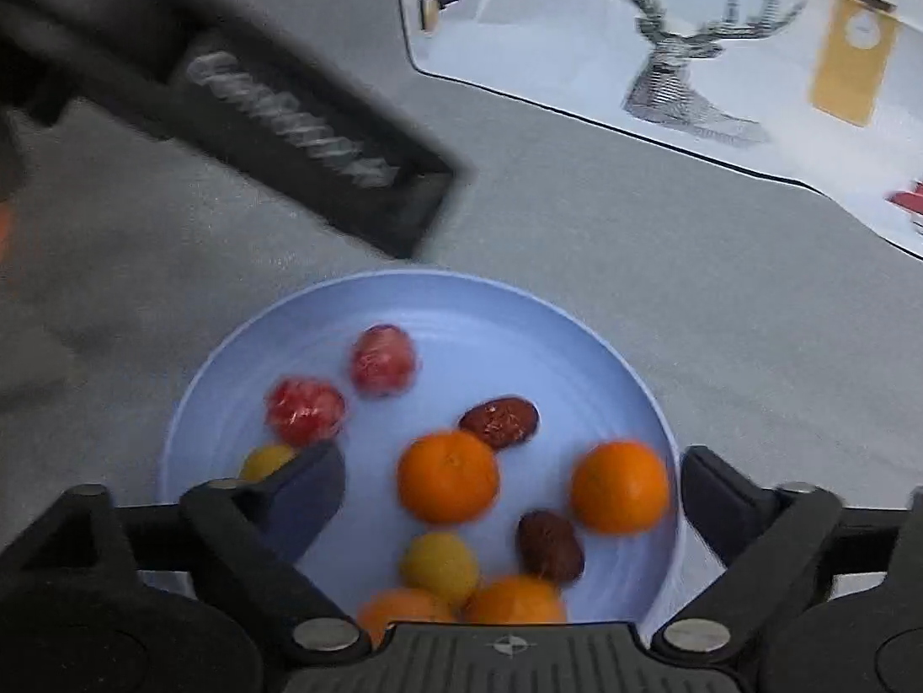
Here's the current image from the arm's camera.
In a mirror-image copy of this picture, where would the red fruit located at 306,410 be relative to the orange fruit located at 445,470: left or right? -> Right.
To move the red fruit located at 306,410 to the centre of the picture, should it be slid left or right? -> Right.
